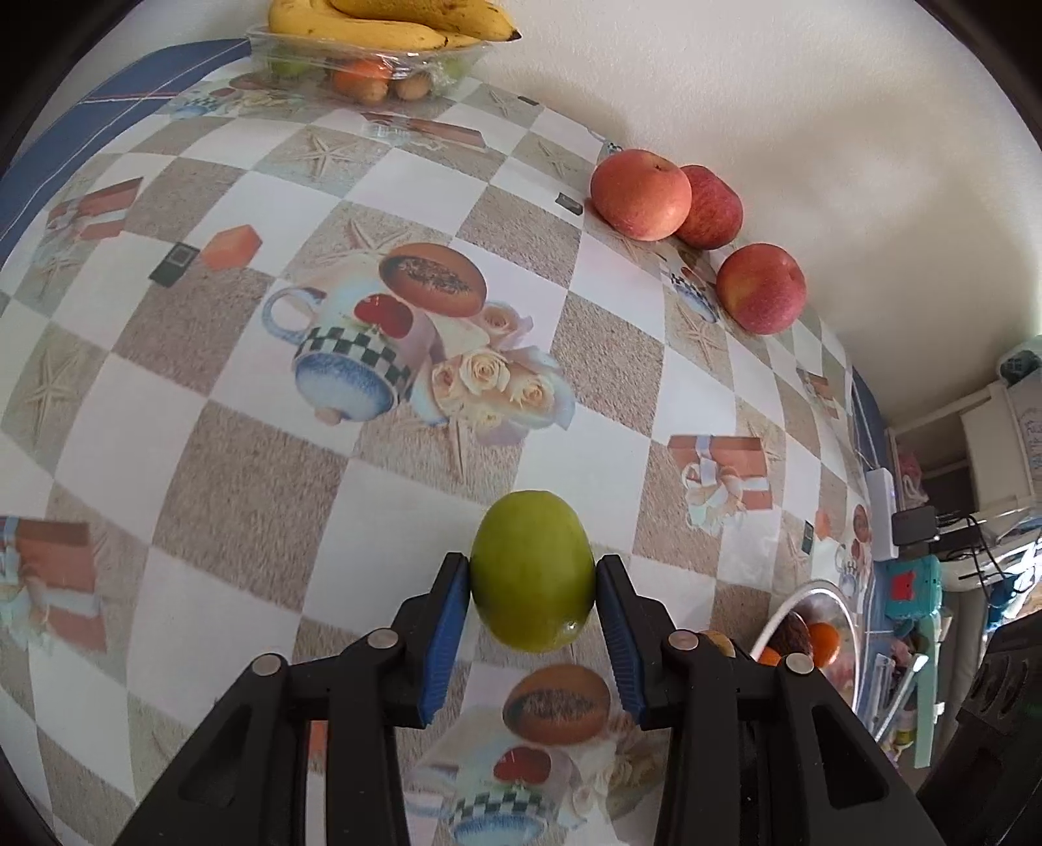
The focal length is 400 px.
width check, the green fruit near (529, 556) vs 20mm: is it wider
(Y/N)
Y
Let me know the depth of the green fruit near (529, 556). In millimetres, please.
107
